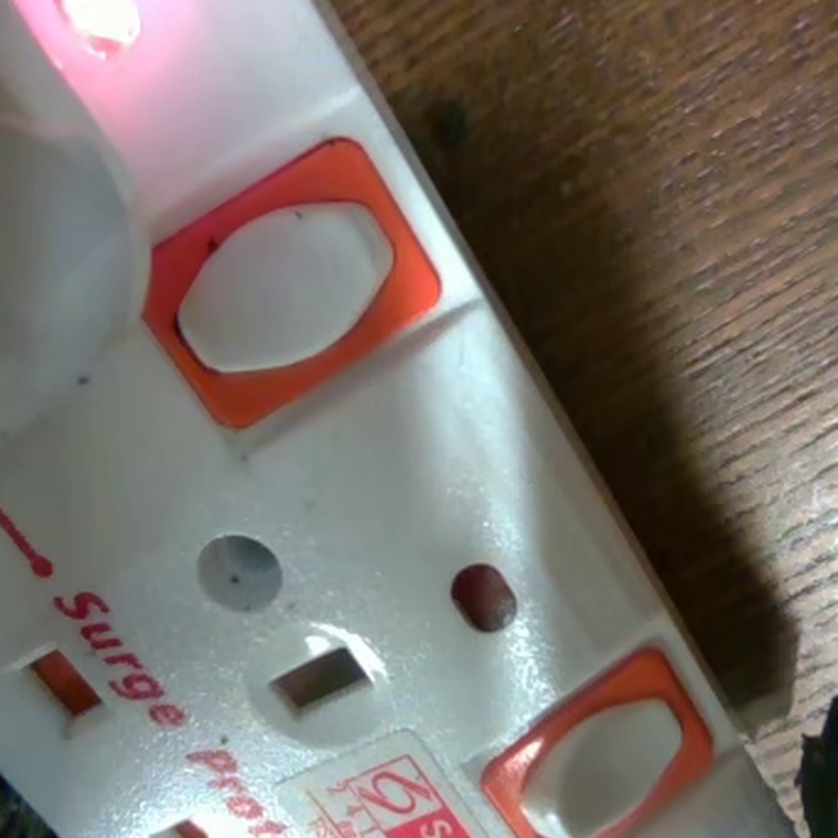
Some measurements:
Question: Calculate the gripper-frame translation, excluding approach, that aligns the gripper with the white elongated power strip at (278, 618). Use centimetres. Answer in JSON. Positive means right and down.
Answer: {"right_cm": -1.4, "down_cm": -2.7}

